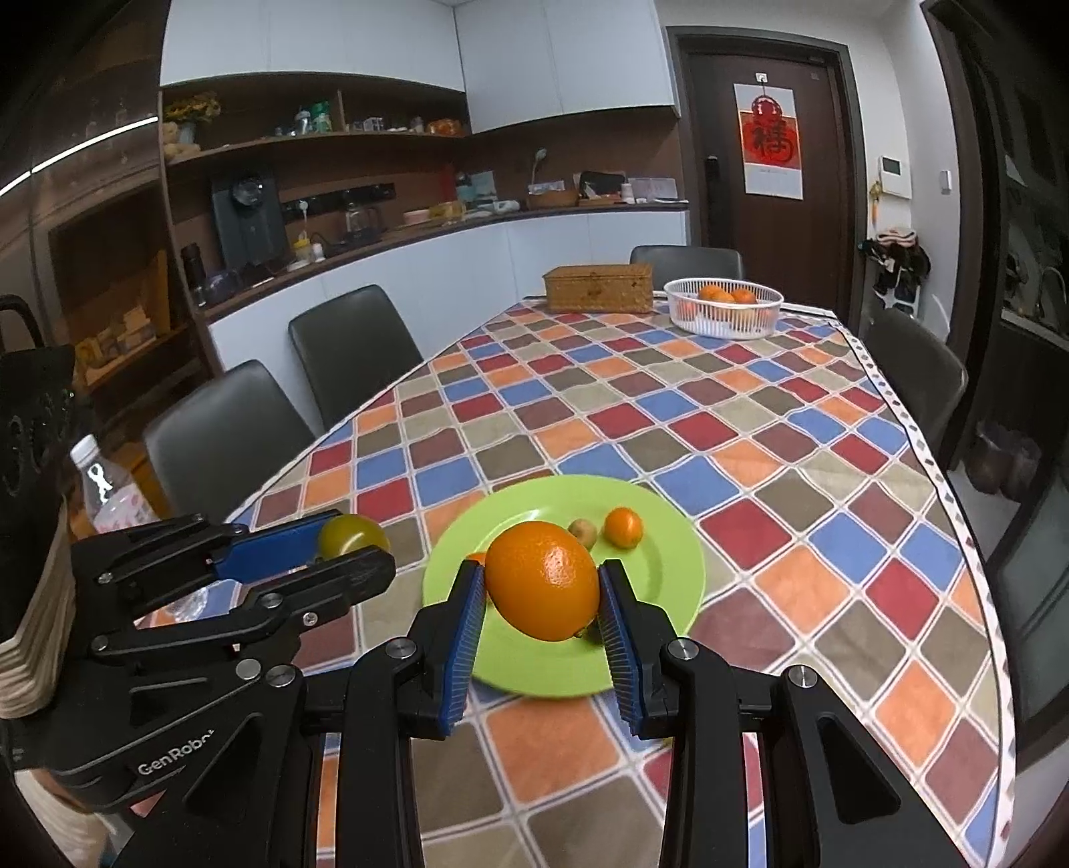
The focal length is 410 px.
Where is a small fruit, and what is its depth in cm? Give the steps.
Pixel: (621, 529)
Edge pixels: (605, 518), (641, 537)
Size in the image = √((641 - 605)² + (537 - 518)²) = 41 px
Real size ≈ 3.3 cm
Depth = focal length × real size / size in the image = 410 × 3.3 / 41 = 33.0 cm
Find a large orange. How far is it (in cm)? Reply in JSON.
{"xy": [543, 589], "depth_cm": 10.8}
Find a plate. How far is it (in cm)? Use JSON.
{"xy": [666, 565], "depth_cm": 30.1}
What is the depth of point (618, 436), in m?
0.481
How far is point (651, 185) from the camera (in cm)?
165.5
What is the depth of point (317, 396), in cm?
97.0
